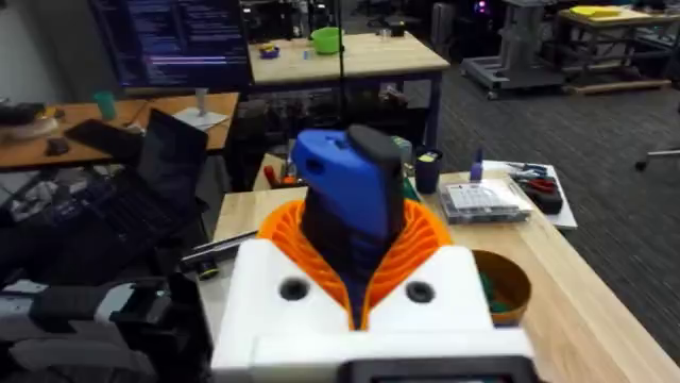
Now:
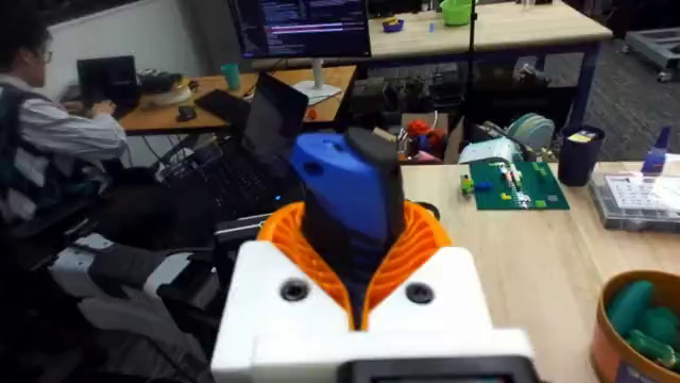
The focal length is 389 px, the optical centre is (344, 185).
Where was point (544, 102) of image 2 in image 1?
[405, 122]
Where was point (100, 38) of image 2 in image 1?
out of view
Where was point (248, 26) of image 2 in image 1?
[124, 55]
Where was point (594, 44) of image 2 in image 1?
[439, 72]
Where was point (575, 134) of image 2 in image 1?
[423, 155]
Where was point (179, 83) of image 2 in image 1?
[42, 114]
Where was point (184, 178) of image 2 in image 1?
[74, 217]
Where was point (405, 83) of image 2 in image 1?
[285, 104]
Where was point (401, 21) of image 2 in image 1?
[277, 49]
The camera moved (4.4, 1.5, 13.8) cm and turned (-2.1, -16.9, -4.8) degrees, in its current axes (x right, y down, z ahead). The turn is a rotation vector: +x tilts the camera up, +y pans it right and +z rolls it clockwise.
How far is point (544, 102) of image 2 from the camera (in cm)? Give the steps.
In image 1: (405, 122)
Lens distortion: small
Without the rotation = (405, 122) rotated by (2.1, 16.9, 4.8) degrees = (539, 111)
Parallax in y = 111 - 102 = 9 px, too small to triangulate
Depth by eye ≈ 210.3 cm
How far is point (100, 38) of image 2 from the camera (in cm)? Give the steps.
In image 1: out of view, so can't triangulate
Depth by eye ≈ 242.7 cm
